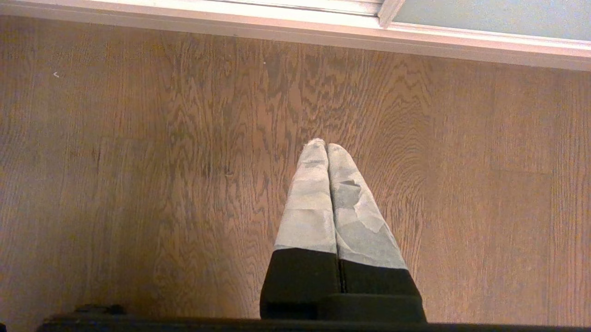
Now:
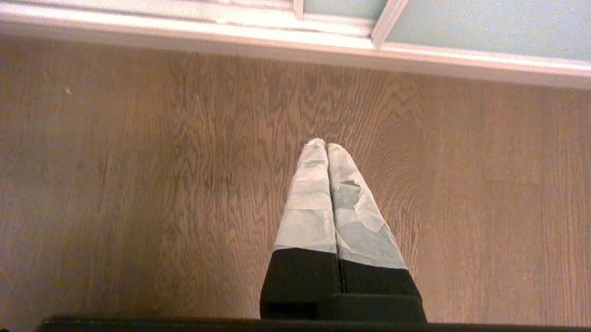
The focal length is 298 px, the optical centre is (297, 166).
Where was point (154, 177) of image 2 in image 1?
[149, 165]
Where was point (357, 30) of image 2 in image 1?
[363, 9]
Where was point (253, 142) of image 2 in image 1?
[252, 128]
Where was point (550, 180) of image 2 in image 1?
[561, 169]
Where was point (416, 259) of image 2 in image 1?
[419, 249]
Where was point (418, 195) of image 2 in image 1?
[423, 184]
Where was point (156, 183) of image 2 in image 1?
[151, 172]
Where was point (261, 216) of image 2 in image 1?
[261, 206]
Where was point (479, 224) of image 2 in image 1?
[484, 214]
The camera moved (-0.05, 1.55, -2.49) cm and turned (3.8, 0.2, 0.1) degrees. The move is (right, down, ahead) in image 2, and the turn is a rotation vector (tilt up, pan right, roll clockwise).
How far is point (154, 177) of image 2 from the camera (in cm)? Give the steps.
Same point in image 1: (149, 165)
Lens distortion: small
Corrected for the turn = (149, 165) rotated by (-3.8, -0.2, -0.1) degrees = (147, 185)
Disparity in y = 185 - 177 = 8 px, too small to triangulate
Depth ≈ 62.0 cm
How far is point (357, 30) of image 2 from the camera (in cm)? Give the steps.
Same point in image 1: (363, 9)
Lens distortion: small
Corrected for the turn = (363, 9) rotated by (-3.8, -0.2, -0.1) degrees = (360, 33)
Disparity in x = 360 - 357 = 3 px, too small to triangulate
Depth ≈ 58.3 cm
